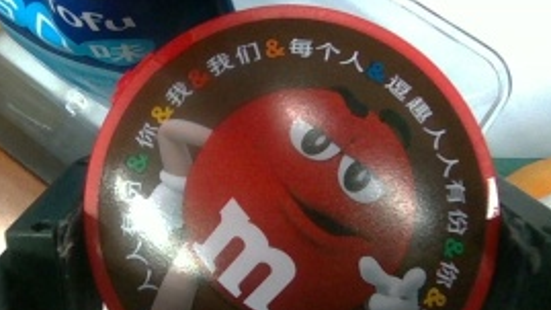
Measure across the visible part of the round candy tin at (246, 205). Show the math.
Actual size: about 7.1 cm
Endpoints: (85, 205), (496, 205)
Apparent size = 496 - 85 = 411 px
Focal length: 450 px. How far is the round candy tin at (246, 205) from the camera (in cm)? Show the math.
Distance from the camera = focal length * actual size / apparent size = 450 * 7.1 / 411 = 7.8 cm
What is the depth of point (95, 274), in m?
0.077
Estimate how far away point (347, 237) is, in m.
0.078
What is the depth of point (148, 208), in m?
0.079
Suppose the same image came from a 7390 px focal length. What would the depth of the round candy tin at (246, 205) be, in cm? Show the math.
Distance from the camera = focal length * actual size / apparent size = 7390 * 7.1 / 411 = 127.7 cm
